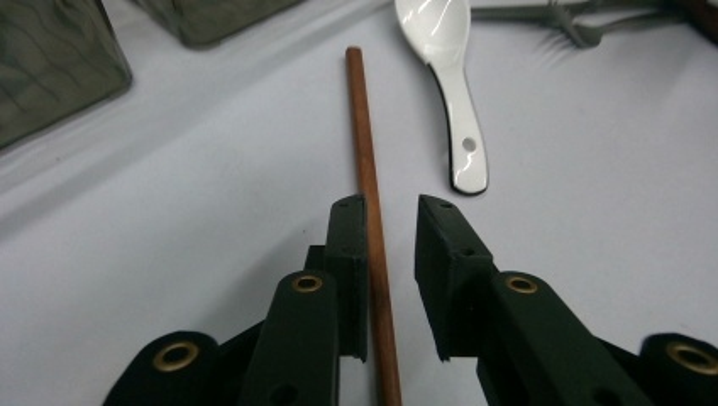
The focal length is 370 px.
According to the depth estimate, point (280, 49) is 0.182 m from the camera.
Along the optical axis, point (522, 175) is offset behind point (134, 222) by 0.041 m.
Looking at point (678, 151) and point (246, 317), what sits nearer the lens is point (246, 317).
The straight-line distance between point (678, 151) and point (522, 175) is 0.101 m.
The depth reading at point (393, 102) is 0.177 m.
